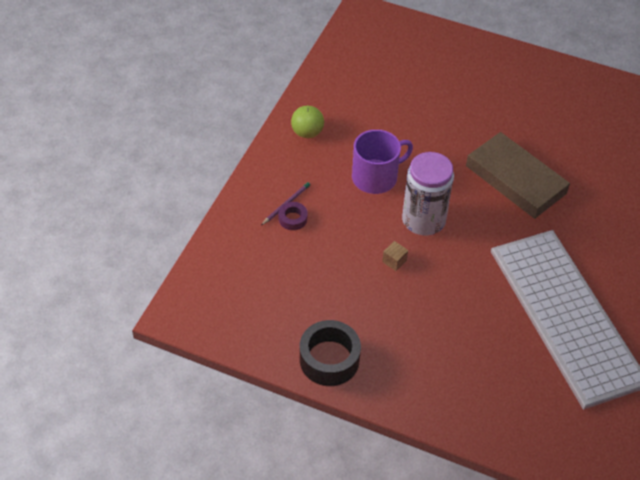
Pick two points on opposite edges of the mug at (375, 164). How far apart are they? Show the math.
Physical size ≈ 12.3 cm
Opposite edges: (365, 191), (388, 133)
Size in the image = √((388 − 365)² + (191 − 133)²) = 62 px
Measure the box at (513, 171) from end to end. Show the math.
Physical size ≈ 18.8 cm
Opposite edges: (480, 146), (554, 202)
Size in the image = √((554 − 480)² + (202 − 146)²) = 93 px
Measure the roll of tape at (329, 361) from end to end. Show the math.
Physical size ≈ 11.4 cm
Opposite edges: (328, 385), (331, 320)
Size in the image = √((331 − 328)² + (385 − 320)²) = 65 px
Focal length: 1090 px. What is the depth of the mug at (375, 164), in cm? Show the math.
Depth = focal length × physical size ÷ size in the image = 1090 × 12.3 ÷ 62 = 216.2 cm
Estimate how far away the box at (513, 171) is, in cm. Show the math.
Depth = focal length × physical size ÷ size in the image = 1090 × 18.8 ÷ 93 = 220.3 cm
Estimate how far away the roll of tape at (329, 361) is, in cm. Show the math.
Depth = focal length × physical size ÷ size in the image = 1090 × 11.4 ÷ 65 = 191.2 cm
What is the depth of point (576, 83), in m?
2.340
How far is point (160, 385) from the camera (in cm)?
260.0
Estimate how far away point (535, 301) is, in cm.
196.9
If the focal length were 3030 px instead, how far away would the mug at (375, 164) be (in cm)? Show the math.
Depth = focal length × physical size ÷ size in the image = 3030 × 12.3 ÷ 62 = 601.1 cm
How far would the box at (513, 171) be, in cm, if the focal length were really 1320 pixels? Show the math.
Depth = focal length × physical size ÷ size in the image = 1320 × 18.8 ÷ 93 = 266.8 cm
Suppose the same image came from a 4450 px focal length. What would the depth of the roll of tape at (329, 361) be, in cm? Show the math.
Depth = focal length × physical size ÷ size in the image = 4450 × 11.4 ÷ 65 = 780.5 cm
